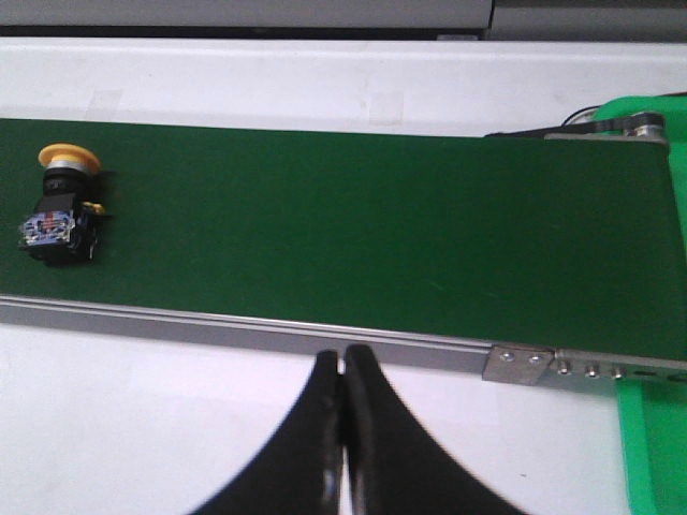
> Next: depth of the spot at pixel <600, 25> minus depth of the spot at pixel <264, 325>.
6.2 inches farther.
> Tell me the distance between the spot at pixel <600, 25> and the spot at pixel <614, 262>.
They're about 11.1 inches apart.
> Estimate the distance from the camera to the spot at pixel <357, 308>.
That's 12.7 inches.
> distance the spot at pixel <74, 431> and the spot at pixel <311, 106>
Somewhere around 13.0 inches.
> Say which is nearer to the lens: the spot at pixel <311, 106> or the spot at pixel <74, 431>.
Closer: the spot at pixel <74, 431>
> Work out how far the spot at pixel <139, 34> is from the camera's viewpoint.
Approximately 22.6 inches.
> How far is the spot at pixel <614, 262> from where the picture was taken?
About 12.5 inches from the camera.
